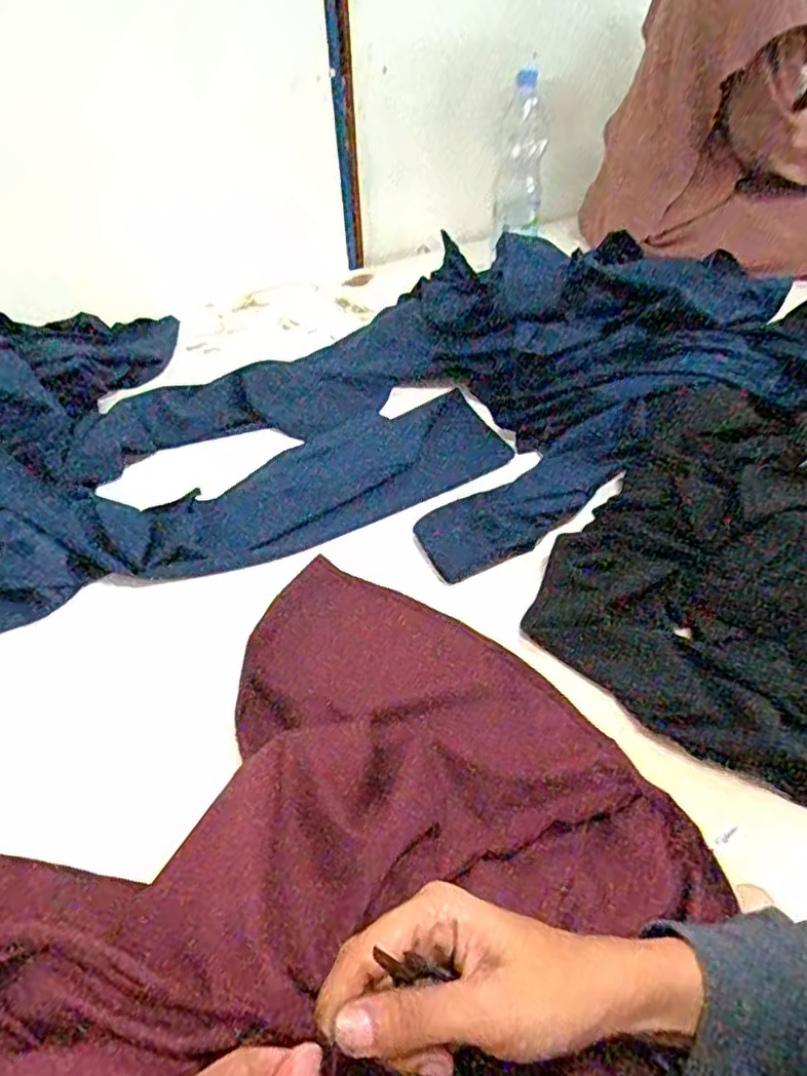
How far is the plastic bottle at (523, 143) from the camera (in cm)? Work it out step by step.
Edges: (532, 64), (514, 233)
Physical span ~ 27.9 cm
Apparent span = sqrt((532 - 514)**2 + (233 - 64)**2) = 170 px
Focal length ~ 680 px
Distance = focal length * physical span / apparent span = 680 * 27.9 / 170 = 111.6 cm
